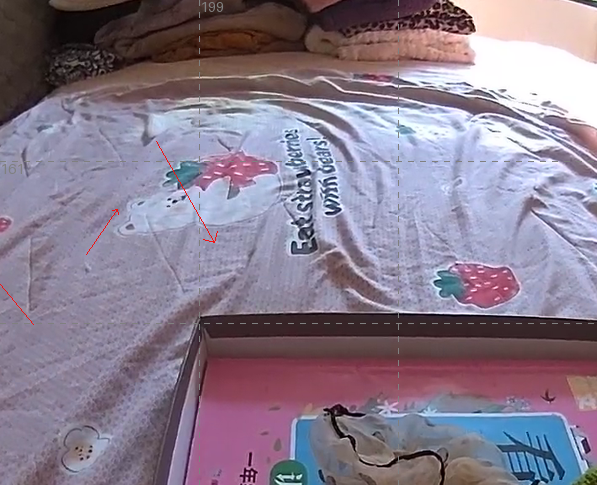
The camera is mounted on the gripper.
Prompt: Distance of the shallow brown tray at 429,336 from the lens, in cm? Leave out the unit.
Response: 32.9

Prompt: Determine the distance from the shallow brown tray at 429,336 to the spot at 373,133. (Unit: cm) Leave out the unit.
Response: 37.4

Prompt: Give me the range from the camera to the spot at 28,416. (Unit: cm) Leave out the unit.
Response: 28.8

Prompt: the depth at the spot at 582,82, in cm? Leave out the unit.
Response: 108.6

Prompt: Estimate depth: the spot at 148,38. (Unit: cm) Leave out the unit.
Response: 113.8

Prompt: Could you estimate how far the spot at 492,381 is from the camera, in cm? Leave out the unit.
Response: 30.9

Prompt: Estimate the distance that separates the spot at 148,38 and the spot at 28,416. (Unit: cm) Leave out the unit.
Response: 105.5

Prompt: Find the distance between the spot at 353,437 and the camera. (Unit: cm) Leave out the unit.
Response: 22.4

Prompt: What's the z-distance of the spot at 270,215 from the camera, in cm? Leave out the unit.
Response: 47.9

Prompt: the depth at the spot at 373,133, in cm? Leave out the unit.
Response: 64.5

